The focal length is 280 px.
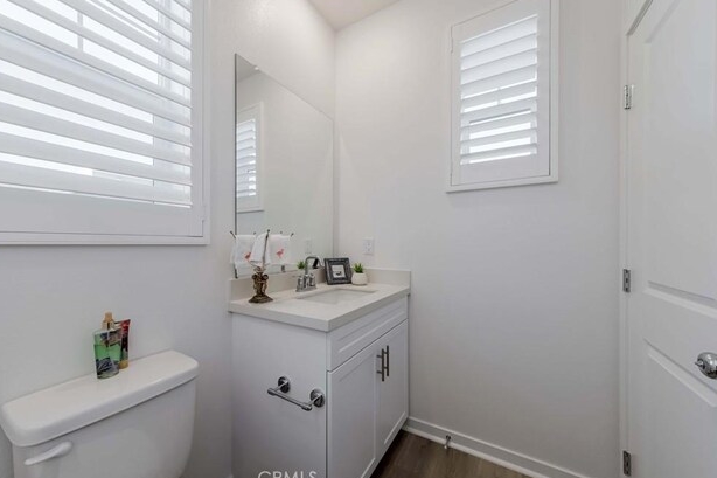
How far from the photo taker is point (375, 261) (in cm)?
183

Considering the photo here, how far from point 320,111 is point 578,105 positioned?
4.64 ft

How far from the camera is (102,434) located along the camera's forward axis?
730mm

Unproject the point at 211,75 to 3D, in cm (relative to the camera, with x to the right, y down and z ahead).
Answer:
(-63, -70, 121)

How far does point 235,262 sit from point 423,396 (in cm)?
133

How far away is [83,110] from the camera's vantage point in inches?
33.5

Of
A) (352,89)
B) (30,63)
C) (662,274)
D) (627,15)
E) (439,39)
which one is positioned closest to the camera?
(30,63)

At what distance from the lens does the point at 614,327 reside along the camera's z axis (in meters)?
1.20

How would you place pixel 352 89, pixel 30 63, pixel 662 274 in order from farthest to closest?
pixel 352 89 → pixel 662 274 → pixel 30 63

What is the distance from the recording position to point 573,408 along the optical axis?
1289mm

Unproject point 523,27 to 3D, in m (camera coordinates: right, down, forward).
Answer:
(0.82, -1.05, 1.37)

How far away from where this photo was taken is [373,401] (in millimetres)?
1306

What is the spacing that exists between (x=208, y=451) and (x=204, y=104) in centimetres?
147

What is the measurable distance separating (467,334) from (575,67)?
1.40 metres

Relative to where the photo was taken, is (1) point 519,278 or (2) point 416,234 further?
(2) point 416,234

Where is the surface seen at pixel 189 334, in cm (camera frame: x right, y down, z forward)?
(-67, 38, 113)

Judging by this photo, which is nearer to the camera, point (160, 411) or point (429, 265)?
point (160, 411)

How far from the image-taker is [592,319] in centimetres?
125

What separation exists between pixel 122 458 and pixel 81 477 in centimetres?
8

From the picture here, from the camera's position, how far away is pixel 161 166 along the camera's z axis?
1043 millimetres

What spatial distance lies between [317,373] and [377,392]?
464 millimetres

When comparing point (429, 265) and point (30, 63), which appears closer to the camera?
point (30, 63)

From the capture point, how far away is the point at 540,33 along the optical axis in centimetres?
132
